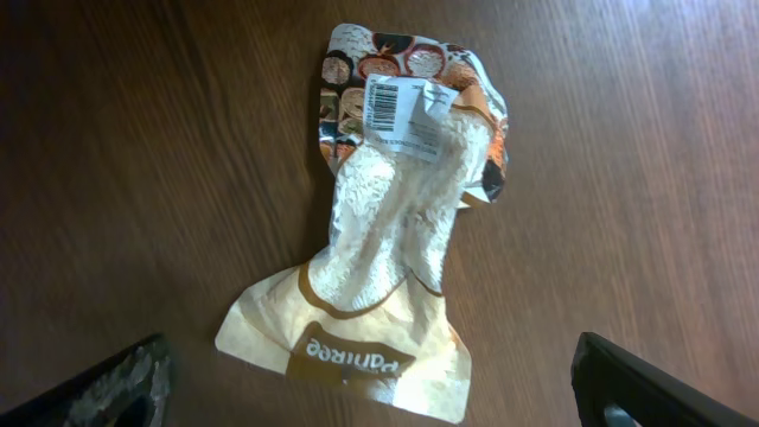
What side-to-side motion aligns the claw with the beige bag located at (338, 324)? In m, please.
0.021m to the left, approximately.

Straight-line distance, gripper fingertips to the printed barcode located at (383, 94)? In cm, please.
Around 14.2cm, I'd say.

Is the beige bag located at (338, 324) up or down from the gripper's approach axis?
Move the gripper down.

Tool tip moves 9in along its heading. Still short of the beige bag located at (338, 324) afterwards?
no

